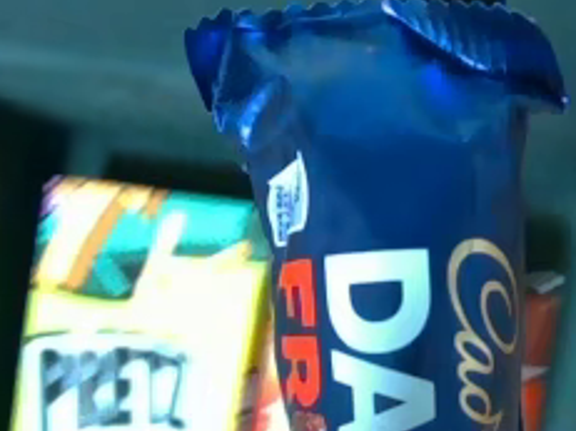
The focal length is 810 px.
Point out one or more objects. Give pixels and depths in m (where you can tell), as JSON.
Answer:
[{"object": "blue Cadbury Dairy Milk bar", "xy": [400, 330], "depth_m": 0.077}, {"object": "red Hello Panda box", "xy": [542, 357]}]

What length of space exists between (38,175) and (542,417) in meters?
0.182

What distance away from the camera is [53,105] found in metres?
0.256

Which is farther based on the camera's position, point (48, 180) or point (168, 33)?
point (48, 180)

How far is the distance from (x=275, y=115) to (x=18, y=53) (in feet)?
0.496

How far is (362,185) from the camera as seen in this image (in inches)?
3.06

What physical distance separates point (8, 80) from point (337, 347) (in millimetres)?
180

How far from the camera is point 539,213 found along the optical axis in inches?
9.38

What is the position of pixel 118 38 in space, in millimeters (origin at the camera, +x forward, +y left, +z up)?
(208, 40, 42)

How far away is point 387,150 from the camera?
0.078 meters

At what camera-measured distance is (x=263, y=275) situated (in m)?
0.237

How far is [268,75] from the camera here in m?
0.083

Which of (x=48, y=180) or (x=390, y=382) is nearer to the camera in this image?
(x=390, y=382)

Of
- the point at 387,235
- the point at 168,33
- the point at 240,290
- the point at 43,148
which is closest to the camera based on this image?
the point at 387,235

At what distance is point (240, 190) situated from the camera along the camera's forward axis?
27.2 cm

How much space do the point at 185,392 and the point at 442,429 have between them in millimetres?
170

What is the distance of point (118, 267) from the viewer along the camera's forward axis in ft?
0.833

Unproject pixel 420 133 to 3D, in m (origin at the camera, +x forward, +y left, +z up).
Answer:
(0.078, -0.013, 0.008)
